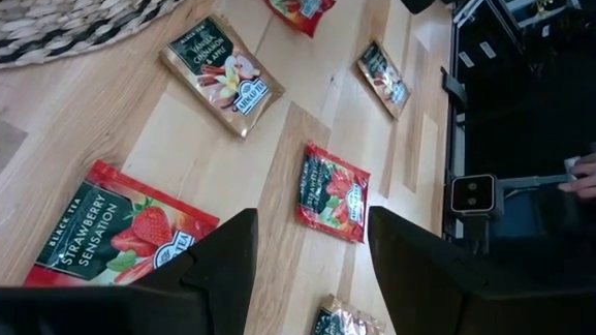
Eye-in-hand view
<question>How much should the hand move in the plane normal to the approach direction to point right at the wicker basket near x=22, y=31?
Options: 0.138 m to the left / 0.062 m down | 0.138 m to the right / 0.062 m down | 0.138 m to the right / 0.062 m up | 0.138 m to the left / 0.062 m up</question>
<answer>0.138 m to the left / 0.062 m up</answer>
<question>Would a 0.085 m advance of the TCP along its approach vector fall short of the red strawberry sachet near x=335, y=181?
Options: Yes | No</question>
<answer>Yes</answer>
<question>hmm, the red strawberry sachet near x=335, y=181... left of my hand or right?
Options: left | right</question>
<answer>right</answer>
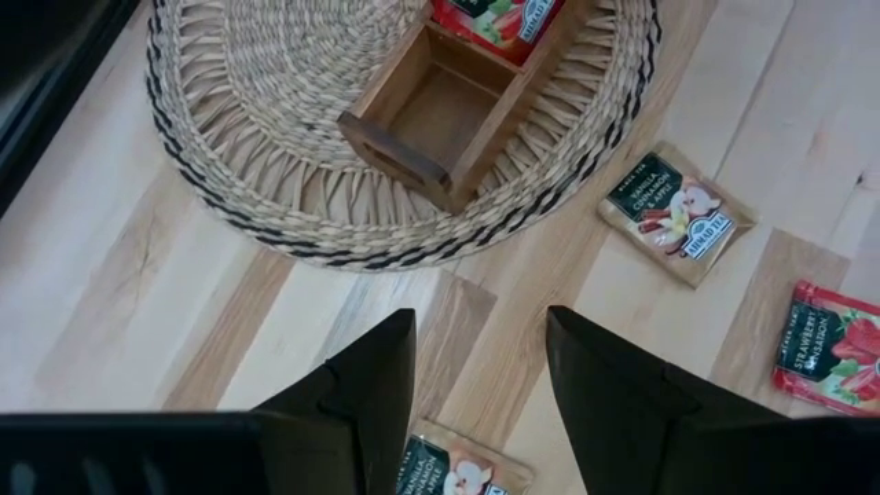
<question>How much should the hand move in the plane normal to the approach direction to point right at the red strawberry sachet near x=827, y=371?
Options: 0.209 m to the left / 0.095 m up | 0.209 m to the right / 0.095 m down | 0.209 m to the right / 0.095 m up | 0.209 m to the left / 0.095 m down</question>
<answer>0.209 m to the right / 0.095 m down</answer>
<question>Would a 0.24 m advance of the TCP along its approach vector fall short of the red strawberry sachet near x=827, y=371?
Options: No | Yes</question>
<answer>No</answer>
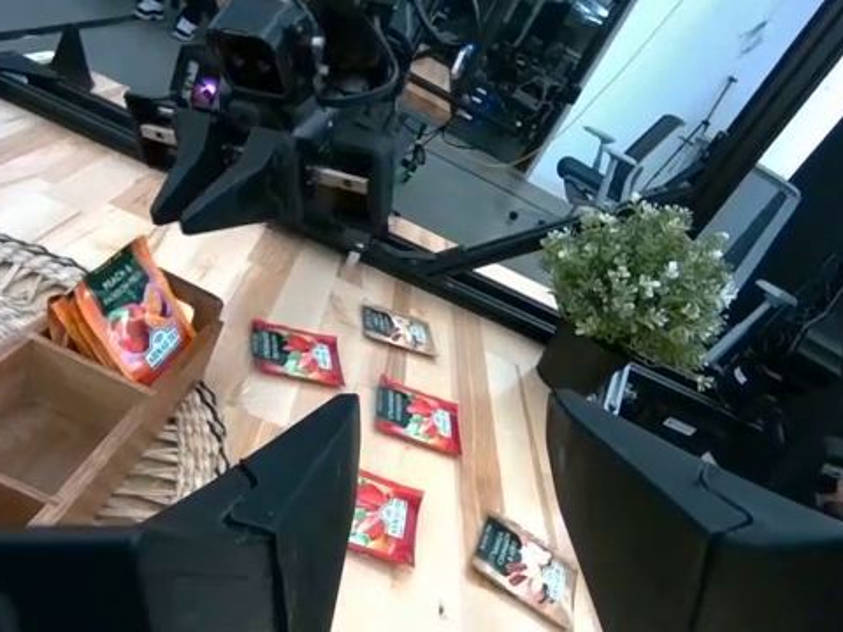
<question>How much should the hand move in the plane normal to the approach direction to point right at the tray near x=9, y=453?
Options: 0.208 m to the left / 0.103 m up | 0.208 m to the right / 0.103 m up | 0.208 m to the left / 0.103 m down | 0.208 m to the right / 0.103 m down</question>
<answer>0.208 m to the left / 0.103 m down</answer>
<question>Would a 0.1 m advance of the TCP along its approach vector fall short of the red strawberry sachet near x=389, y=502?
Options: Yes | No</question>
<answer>Yes</answer>
